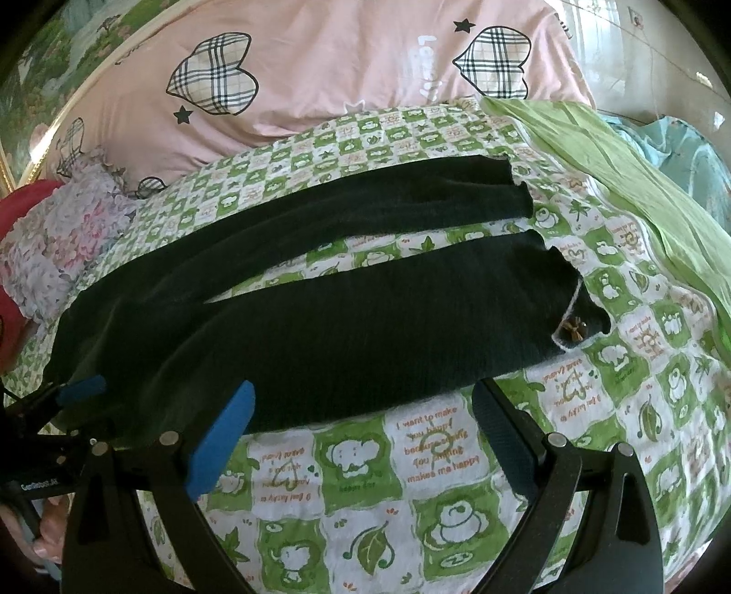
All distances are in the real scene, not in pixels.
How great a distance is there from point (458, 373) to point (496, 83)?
1.940 ft

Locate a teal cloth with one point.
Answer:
(685, 146)

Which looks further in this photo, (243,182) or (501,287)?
(243,182)

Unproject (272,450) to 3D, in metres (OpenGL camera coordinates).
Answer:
(-0.051, -0.084, -0.136)

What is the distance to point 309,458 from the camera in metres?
0.13

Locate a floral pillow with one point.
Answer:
(59, 238)

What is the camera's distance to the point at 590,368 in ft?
0.38

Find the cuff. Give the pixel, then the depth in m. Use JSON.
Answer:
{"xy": [571, 320], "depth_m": 0.130}

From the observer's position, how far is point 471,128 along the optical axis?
1.151ft

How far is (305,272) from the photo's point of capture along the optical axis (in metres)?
0.23

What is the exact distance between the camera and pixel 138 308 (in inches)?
8.75

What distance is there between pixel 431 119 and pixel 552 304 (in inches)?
15.57

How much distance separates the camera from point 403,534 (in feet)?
0.30

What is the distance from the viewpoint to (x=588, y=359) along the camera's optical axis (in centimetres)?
12.0

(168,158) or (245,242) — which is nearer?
(245,242)

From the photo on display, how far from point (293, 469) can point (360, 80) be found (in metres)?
0.58

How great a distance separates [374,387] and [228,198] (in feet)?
1.28

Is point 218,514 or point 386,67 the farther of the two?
point 386,67

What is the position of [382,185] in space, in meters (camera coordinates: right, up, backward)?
(0.020, 0.120, -0.275)

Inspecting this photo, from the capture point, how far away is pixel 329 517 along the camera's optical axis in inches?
4.14

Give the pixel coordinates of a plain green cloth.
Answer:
(639, 183)
